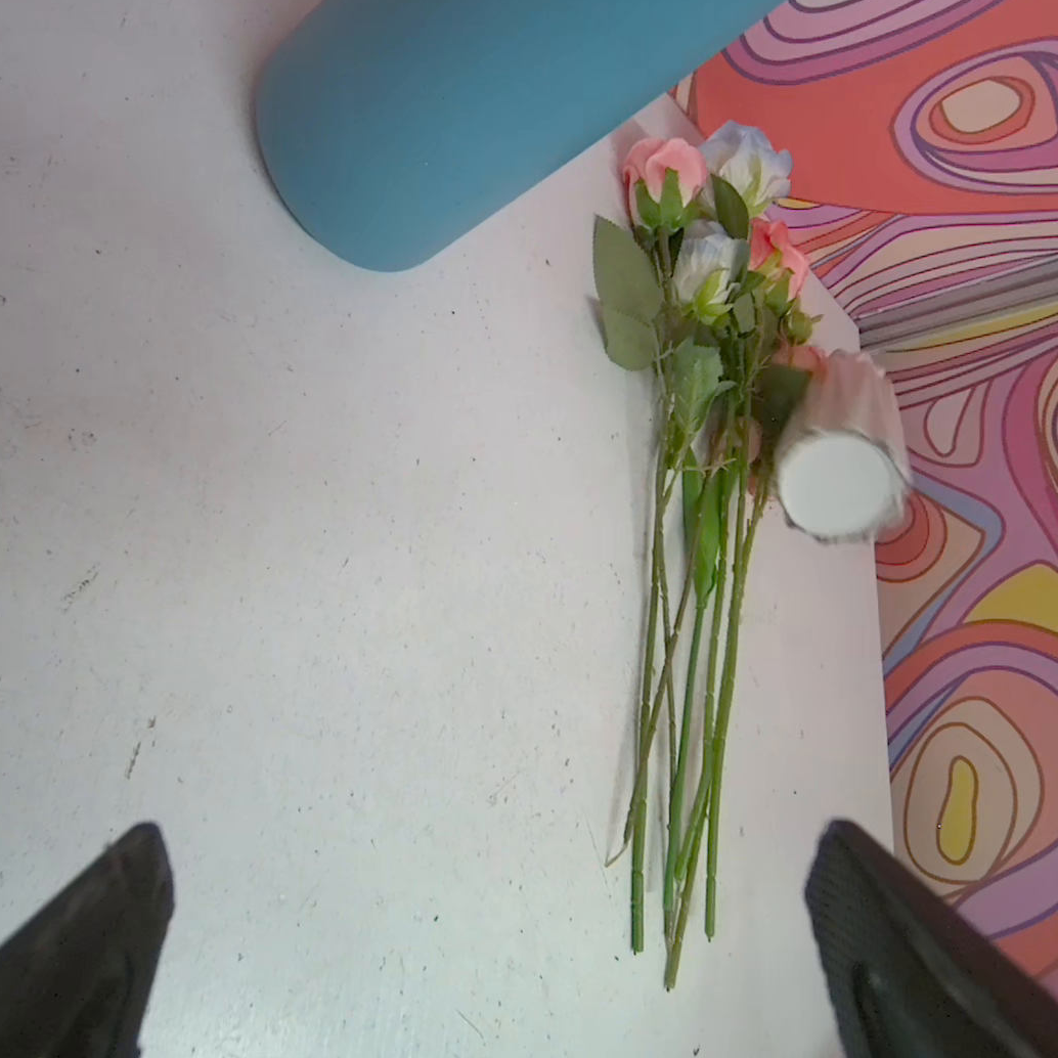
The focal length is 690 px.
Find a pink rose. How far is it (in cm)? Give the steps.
Pixel: (659, 160)
Edges: (625, 190), (701, 154)
Size in the image = sqrt((701 - 625)^2 + (190 - 154)^2) = 84 px
True size: about 5.5 cm
Depth = focal length * true size / size in the image = 690 * 5.5 / 84 = 45.2 cm
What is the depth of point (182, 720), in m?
0.230
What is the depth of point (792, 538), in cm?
60.1
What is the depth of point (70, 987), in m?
0.073
